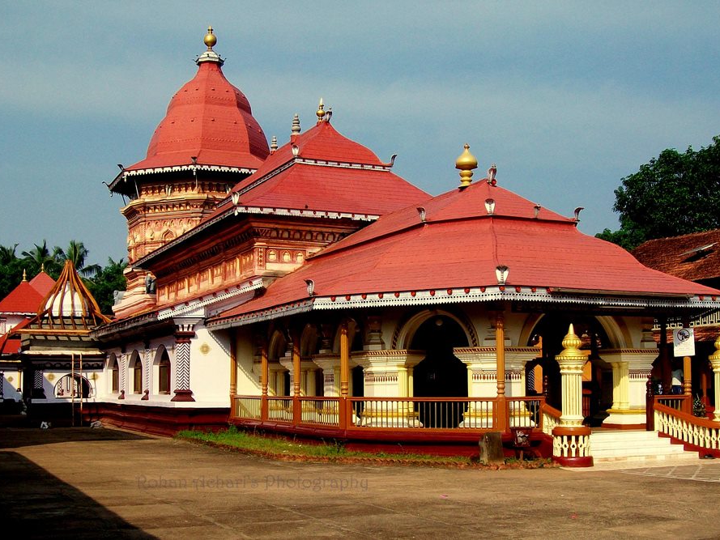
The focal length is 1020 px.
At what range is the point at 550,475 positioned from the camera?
50.3 ft

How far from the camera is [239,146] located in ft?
132

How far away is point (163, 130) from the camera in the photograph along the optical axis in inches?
1624

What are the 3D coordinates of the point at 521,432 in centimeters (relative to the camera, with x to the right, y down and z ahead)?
(270, 273, 1709)

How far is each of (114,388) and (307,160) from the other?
11.5m

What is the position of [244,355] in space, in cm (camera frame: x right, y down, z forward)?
(-287, 212, 2563)

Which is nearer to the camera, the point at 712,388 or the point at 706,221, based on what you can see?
the point at 712,388

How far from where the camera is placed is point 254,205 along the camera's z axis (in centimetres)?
2535

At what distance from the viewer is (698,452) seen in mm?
18132

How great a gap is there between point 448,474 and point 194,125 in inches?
1086

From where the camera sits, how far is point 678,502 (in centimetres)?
1229

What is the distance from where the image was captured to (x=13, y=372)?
52587 mm

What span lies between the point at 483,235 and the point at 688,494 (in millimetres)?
7820

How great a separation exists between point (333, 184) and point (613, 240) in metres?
26.8

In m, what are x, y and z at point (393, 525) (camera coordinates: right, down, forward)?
(0.35, 2.68, 10.70)

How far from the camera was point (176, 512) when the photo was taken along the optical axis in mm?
11638

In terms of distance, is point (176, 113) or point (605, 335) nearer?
point (605, 335)

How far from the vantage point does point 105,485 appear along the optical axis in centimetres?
1441

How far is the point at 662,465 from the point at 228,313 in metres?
11.3

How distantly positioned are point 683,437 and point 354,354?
6.38 m

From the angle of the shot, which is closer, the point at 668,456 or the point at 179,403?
the point at 668,456

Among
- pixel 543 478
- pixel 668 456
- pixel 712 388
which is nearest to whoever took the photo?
pixel 543 478

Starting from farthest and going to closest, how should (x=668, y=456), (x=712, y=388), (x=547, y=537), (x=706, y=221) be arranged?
(x=706, y=221), (x=712, y=388), (x=668, y=456), (x=547, y=537)
